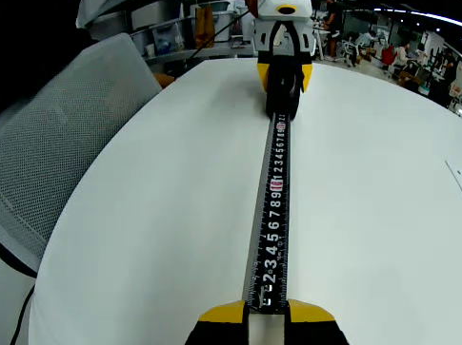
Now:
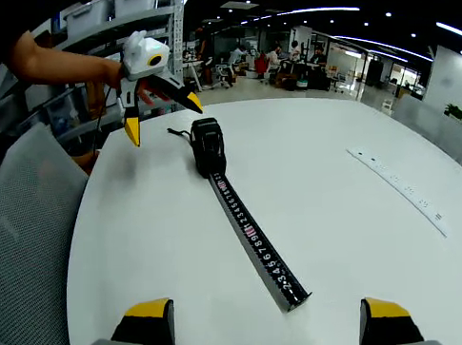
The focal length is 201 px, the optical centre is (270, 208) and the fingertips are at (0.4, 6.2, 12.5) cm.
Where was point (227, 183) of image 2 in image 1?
[287, 127]
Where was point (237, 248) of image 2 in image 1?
[250, 198]
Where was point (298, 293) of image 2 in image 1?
[276, 297]
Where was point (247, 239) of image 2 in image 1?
[265, 192]
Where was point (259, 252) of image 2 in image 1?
[268, 214]
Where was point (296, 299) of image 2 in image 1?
[268, 304]
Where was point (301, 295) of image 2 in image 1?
[276, 302]
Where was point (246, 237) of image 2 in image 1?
[267, 188]
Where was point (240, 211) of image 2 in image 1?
[281, 159]
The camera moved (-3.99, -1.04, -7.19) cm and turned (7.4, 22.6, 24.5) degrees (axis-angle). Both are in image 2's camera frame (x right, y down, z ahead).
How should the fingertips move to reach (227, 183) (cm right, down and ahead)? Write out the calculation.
Match in image 1: (287, 127)
Lens distortion: small
Without the rotation = (287, 127) rotated by (-7.4, -22.6, -24.5) degrees = (177, 168)
Parallax in x = 177 - 227 = -50 px
Pixels from centre = 177 - 270 = -93 px
Depth = (focal length × move right - pixels from centre × move ahead) / parallax = (201 × (-3.99) - (-93) × (-7.19)) / (-50) = (-801.99 - 668.67) / (-50) = -1470.66 / (-50) = 29.4 cm
Right of the camera = (x - centre x) × depth / focal length = (227 - 270) × 29.4 / 201 = -6.3 cm
Down from the camera = (y - centre y) × depth / focal length = (183 - 208) × 29.4 / 201 = -3.7 cm
Offset = (right, down, depth) - fingertips = (-6.3, -3.7, 29.4) - (0.4, 6.2, 12.5) = (-6.7, -9.9, 16.9) cm
Between the fingers? no
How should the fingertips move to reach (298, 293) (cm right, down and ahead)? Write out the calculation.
Match in image 1: (276, 297)
Lens distortion: small
Without the rotation = (276, 297) rotated by (-7.4, -22.6, -24.5) degrees = (241, 339)
Parallax in x = 241 - 298 = -57 px
Pixels from centre = 241 - 270 = -29 px
Depth = (focal length × move right - pixels from centre × move ahead) / parallax = (201 × (-3.99) - (-29) × (-7.19)) / (-57) = (-801.99 - 208.51) / (-57) = -1010.5 / (-57) = 17.7 cm
Right of the camera ≈ 2.7 cm
Down from the camera ≈ 8.0 cm
Offset = (right, down, depth) - fingertips = (2.7, 8.0, 17.7) - (0.4, 6.2, 12.5) = (2.3, 1.8, 5.2) cm
Between the fingers? no
